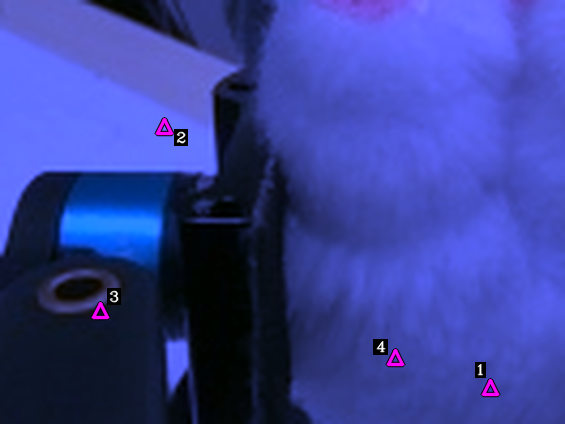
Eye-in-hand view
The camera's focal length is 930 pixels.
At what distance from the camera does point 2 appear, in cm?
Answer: 51.6
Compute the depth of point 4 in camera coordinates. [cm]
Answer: 8.2
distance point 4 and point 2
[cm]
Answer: 44.5
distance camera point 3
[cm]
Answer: 7.0
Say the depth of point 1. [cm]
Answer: 8.2
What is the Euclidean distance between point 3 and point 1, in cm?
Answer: 3.4
